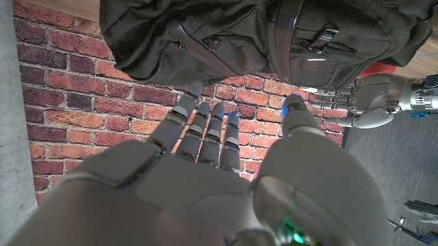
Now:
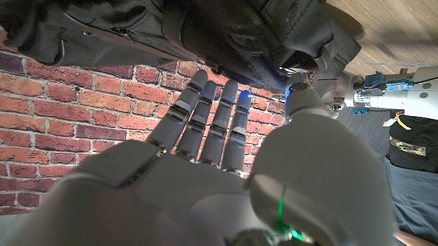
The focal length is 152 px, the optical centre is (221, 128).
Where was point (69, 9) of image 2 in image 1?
[186, 20]
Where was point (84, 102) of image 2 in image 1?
[134, 131]
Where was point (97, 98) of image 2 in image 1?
[146, 125]
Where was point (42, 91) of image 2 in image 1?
[103, 123]
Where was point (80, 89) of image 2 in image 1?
[132, 119]
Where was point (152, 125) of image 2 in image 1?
hidden
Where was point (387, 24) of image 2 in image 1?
out of view
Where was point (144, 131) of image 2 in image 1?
hidden
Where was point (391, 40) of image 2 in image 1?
out of view
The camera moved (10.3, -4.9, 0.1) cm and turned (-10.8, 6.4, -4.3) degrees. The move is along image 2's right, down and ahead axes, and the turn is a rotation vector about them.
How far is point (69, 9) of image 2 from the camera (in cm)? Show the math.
Same point in image 1: (186, 20)
Lens distortion: small, but non-square pixels can throw off triangulation
Estimated depth ~ 15.9 cm
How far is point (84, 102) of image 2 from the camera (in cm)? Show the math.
Same point in image 1: (134, 131)
Lens distortion: small
Corrected for the turn = (134, 131) rotated by (10.8, -6.4, 4.3) degrees = (109, 93)
Shift in x = 109 - 84 = 25 px
Pixels from centre = 109 - 221 = -112 px
Depth = (focal length * move right - pixels from centre * move ahead) / shift = (152 * 10.3 - (-112) * 0.1) / 25 = (1565.6 - (-11.2)) / 25 = 1576.8 / 25 = 63.1 cm
